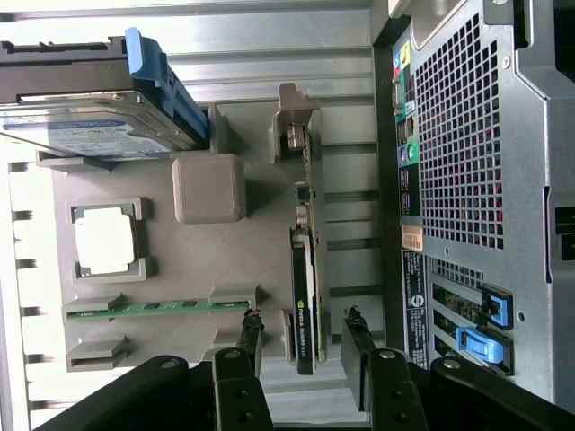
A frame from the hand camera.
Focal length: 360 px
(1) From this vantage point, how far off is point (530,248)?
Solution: Seen from the camera, point (530,248) lies at a depth of 13.8 centimeters.
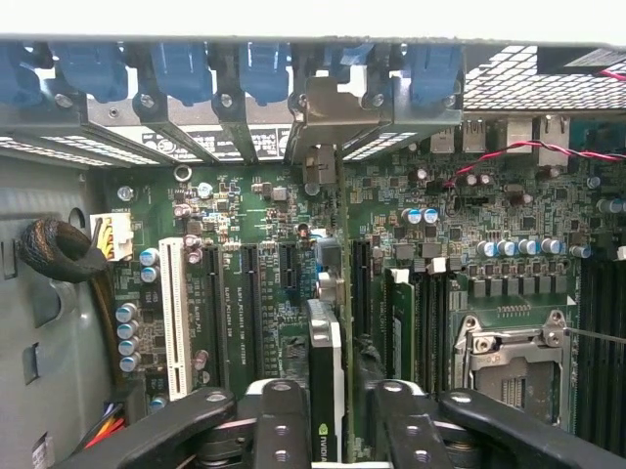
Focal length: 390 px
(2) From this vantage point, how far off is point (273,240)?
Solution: Seen from the camera, point (273,240) lies at a depth of 21.6 centimeters.
